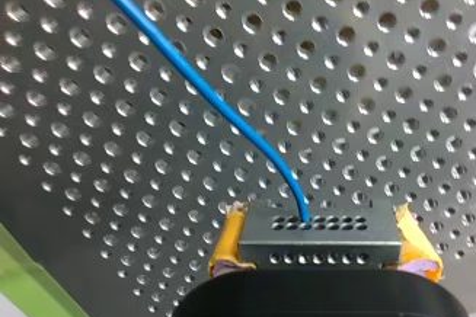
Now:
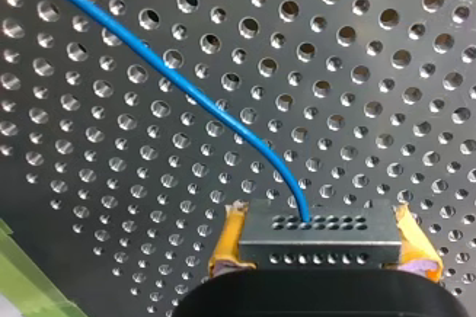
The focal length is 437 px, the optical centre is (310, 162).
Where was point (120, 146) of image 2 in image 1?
[116, 131]
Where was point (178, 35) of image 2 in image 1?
[182, 26]
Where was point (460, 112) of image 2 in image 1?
[448, 112]
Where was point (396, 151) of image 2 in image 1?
[386, 146]
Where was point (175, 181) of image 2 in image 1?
[169, 167]
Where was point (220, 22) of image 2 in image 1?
[225, 16]
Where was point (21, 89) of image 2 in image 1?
[20, 72]
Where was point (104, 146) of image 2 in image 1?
[100, 130]
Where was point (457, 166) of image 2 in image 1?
[442, 162]
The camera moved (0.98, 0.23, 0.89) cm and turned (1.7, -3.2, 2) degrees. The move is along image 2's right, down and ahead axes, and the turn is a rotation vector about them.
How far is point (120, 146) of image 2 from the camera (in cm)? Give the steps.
Same point in image 1: (116, 131)
Lens distortion: small
Without the rotation = (116, 131) rotated by (-1.7, 3.2, -2) degrees = (144, 151)
Shift in x = 144 - 120 = 24 px
Pixels from centre = 144 - 310 = -166 px
Depth = (focal length * move right - pixels from centre * move ahead) / shift = (437 * 0.98 - (-166) * 0.89) / 24 = (428.26 - (-147.74)) / 24 = 576 / 24 = 24.0 cm
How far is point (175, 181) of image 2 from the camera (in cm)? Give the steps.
Same point in image 1: (169, 167)
Lens distortion: small
Without the rotation = (169, 167) rotated by (-1.7, 3.2, -2) degrees = (196, 184)
Shift in x = 196 - 175 = 21 px
Pixels from centre = 196 - 310 = -114 px
Depth = (focal length * move right - pixels from centre * move ahead) / shift = (437 * 0.98 - (-114) * 0.89) / 21 = (428.26 - (-101.46)) / 21 = 529.72 / 21 = 25.2 cm
